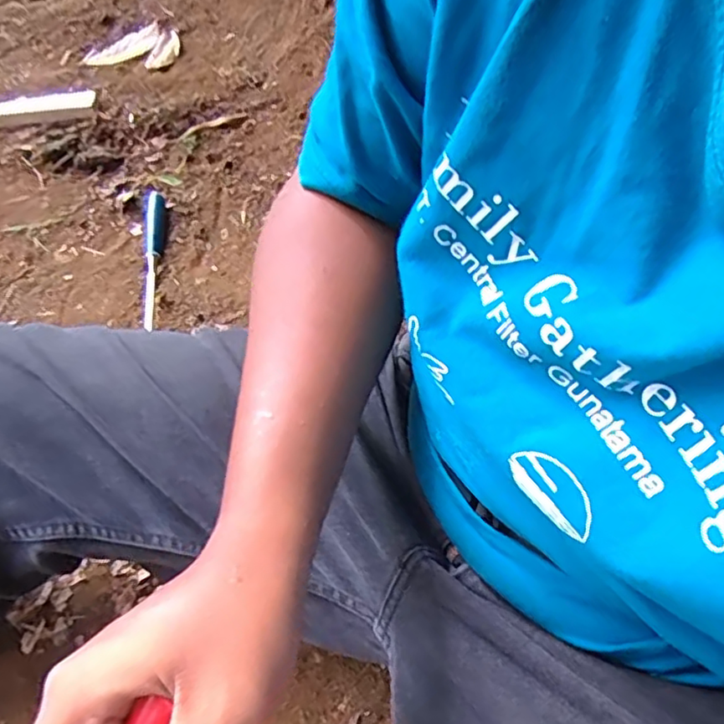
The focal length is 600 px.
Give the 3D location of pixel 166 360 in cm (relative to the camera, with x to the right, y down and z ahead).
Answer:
(-13.2, 0.1, 41.8)

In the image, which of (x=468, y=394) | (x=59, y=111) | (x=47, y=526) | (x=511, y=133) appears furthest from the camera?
(x=59, y=111)

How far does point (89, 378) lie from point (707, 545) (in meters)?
0.376

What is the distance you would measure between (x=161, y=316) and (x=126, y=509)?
402 millimetres

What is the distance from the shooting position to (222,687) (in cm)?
19.9

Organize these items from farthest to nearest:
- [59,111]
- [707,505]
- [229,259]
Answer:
1. [59,111]
2. [229,259]
3. [707,505]

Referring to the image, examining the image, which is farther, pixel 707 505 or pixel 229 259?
pixel 229 259

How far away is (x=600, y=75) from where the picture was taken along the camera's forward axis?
0.193 meters

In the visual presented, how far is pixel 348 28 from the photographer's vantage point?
0.941 ft

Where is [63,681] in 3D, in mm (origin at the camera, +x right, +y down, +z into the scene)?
(-102, 110, 204)

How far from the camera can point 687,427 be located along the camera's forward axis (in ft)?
0.615

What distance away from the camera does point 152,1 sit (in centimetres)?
126.8

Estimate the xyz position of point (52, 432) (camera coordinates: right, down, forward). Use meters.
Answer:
(-0.195, 0.046, 0.392)

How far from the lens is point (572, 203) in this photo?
211 millimetres

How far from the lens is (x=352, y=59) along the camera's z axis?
288 millimetres

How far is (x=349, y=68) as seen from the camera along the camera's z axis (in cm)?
29.2

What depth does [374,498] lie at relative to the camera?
34.7 centimetres

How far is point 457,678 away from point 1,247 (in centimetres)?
87.0

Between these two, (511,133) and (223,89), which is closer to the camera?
(511,133)

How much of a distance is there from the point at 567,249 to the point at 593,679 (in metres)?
0.201

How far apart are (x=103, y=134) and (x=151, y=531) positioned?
0.794m

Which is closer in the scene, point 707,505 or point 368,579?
point 707,505

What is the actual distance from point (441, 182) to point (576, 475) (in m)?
0.125
